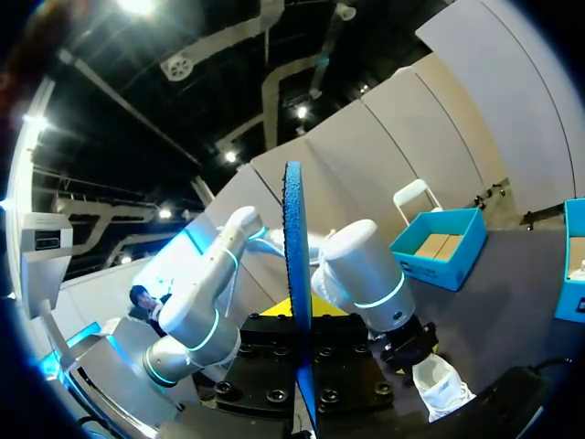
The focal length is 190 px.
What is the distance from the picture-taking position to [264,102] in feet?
14.16

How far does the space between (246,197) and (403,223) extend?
1743 millimetres

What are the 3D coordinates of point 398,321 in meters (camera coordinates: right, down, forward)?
(0.155, 0.161, 0.265)

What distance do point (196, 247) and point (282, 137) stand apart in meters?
4.96

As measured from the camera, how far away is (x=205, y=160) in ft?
16.28

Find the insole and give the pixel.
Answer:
[294,229]

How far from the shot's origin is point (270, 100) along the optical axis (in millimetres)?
4342

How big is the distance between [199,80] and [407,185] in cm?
424.3

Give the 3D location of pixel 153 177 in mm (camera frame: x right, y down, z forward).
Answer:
(-4199, -1299, 3968)

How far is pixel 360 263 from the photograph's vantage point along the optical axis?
25.7 cm

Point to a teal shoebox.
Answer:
(439, 262)

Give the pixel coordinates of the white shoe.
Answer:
(441, 386)

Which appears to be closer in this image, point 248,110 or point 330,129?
point 330,129

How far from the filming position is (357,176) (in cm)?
200.3

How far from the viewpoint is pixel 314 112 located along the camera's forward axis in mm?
5124

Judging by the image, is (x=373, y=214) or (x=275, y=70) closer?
(x=373, y=214)

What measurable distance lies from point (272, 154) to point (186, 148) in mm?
3929

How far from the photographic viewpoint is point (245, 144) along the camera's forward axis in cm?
533.6

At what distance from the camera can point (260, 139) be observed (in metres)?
5.54

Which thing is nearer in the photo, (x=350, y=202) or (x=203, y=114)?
(x=350, y=202)
